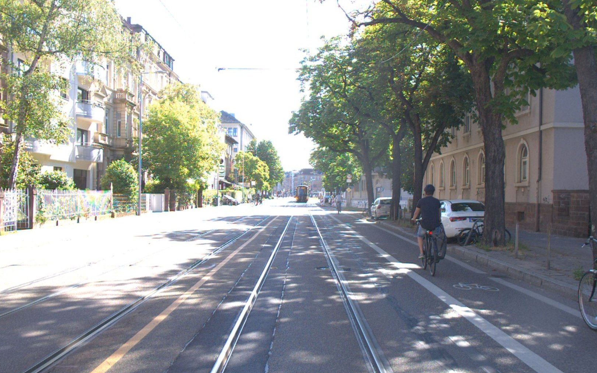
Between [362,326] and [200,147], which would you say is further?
[200,147]

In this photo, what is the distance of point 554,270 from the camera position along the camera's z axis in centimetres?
1235

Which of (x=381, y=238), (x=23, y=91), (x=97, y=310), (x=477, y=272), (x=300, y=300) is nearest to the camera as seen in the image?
(x=97, y=310)

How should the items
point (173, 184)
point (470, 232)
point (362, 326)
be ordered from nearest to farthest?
point (362, 326), point (470, 232), point (173, 184)

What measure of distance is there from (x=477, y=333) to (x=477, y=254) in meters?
9.18

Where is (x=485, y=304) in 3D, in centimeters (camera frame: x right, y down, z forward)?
(278, 169, 887)

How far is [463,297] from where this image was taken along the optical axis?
9.43 m

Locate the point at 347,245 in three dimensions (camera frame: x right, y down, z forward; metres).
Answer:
(1.52, 1.76, 18.55)

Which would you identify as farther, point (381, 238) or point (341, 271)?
point (381, 238)

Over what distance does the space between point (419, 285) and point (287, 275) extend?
2.54 m

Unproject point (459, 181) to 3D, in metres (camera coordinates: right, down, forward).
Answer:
(10.02, -0.28, 36.95)

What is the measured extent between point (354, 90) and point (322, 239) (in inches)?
651

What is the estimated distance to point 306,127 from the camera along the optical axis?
4701cm

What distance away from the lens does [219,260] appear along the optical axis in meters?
14.2

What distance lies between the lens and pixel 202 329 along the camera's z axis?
22.6 ft

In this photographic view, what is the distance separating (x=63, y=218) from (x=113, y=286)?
1733cm

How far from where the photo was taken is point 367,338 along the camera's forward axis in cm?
674

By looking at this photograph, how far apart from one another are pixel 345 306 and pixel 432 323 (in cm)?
143

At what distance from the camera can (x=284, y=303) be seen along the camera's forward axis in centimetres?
856

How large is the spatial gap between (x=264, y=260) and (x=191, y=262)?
1729 mm

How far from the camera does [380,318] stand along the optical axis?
25.1 feet

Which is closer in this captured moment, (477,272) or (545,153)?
(477,272)

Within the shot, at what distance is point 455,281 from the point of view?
11.4 metres
